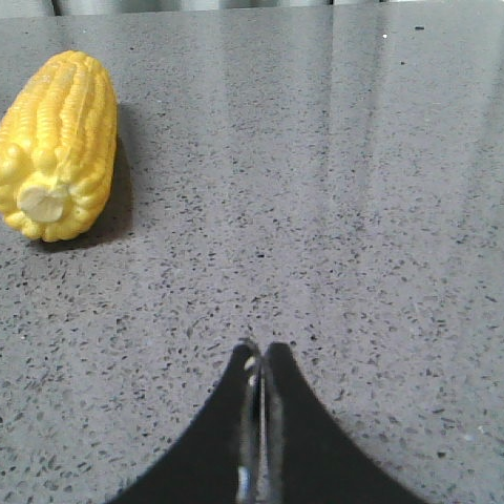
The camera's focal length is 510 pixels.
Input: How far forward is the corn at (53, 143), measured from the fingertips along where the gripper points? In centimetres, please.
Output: 10 centimeters
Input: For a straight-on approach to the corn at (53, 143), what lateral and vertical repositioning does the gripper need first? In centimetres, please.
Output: left 8 centimeters, up 4 centimeters
